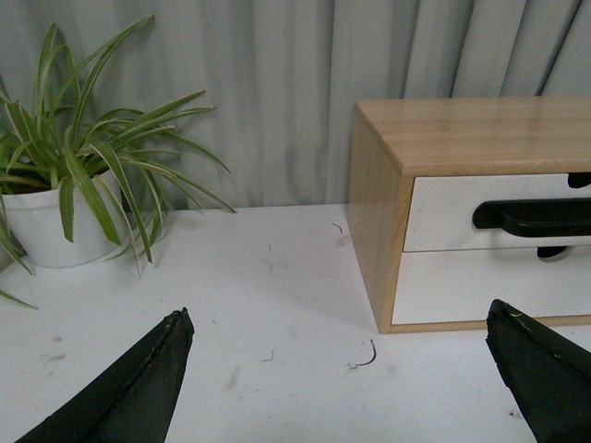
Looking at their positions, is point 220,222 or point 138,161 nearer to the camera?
point 138,161

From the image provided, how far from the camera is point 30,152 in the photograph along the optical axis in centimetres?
47.0

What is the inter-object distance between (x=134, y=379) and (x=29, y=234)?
0.527m

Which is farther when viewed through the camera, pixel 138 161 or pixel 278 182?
pixel 278 182

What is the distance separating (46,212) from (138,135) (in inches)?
6.66

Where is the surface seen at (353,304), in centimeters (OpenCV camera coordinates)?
(7.1, 9.6, 45.8)

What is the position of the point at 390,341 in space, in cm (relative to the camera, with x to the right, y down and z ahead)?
(10.4, 12.6, 40.5)

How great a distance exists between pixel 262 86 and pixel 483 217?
0.374 meters

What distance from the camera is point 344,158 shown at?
2.033 feet

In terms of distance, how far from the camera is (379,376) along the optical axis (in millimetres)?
369

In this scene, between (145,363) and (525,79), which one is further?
(525,79)

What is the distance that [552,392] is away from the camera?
78 millimetres

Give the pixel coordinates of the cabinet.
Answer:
(377, 203)

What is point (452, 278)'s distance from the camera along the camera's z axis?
14.58 inches

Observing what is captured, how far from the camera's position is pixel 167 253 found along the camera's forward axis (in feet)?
1.835

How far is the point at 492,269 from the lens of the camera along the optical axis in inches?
14.43

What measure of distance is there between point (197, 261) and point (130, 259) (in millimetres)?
101

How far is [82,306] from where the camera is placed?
46.5 centimetres
